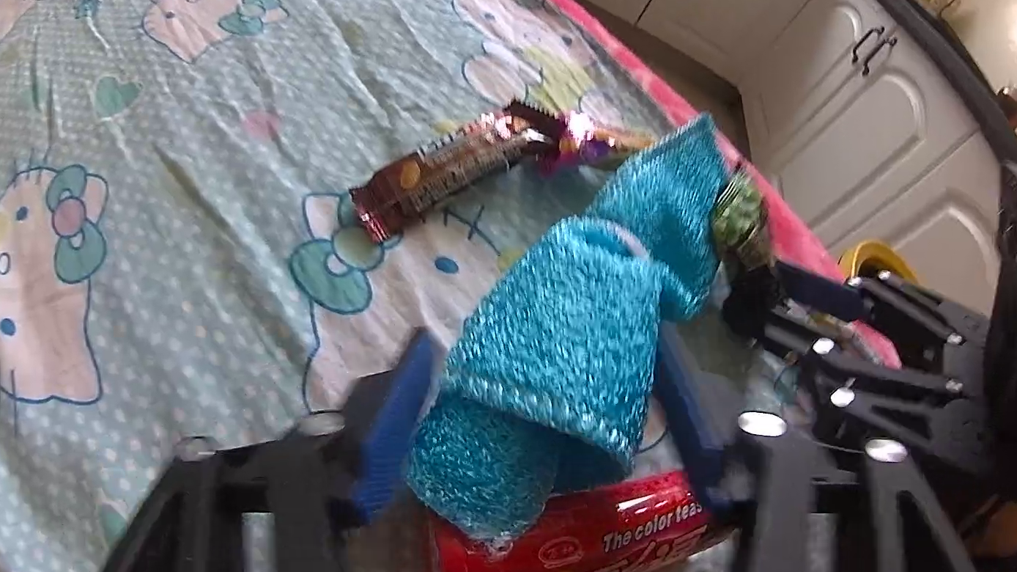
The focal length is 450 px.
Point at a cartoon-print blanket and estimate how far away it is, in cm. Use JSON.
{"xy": [179, 68], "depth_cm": 14.2}
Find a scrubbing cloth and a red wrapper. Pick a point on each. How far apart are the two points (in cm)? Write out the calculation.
Scrubbing cloth: pixel (537, 409), depth: about 8.8 cm
Red wrapper: pixel (598, 538), depth: about 8.9 cm
Offset across the image: about 4.0 cm
Depth offset = 8.9 - 8.8 = 0.1 cm
Total distance = sqrt(offset across the image^2 + depth offset^2) = sqrt(4.0^2 + 0.1^2) = 4.0 cm
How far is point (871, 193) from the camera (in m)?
0.683
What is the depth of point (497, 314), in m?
0.104
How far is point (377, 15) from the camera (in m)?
0.200
